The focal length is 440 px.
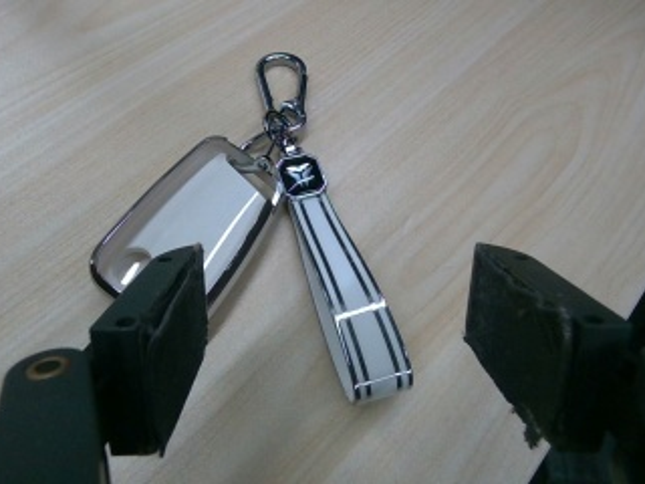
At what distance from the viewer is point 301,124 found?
0.564 feet

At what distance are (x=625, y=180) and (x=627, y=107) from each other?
0.140 feet

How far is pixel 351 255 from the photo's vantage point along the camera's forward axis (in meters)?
0.14

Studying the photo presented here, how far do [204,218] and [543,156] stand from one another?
14.0 centimetres

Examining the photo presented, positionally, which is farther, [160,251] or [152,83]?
[152,83]

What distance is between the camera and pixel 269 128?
166 mm

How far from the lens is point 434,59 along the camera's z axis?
203 mm

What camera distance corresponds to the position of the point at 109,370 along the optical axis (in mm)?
65

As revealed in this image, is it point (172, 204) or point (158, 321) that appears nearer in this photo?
point (158, 321)

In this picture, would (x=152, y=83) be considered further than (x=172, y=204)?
Yes

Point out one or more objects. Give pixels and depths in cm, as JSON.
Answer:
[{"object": "silver key fob", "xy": [188, 216], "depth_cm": 14.0}, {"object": "carabiner clip", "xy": [281, 81], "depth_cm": 18.6}]

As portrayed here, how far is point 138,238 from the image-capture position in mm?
135

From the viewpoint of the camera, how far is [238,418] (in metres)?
0.13

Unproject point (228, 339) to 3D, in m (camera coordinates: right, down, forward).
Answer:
(-0.030, 0.031, 0.137)

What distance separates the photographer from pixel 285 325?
14.1 centimetres

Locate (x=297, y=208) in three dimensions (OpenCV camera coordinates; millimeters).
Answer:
(-9, -11, 150)

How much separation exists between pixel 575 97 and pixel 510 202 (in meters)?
0.07

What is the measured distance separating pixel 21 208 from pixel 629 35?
0.29m
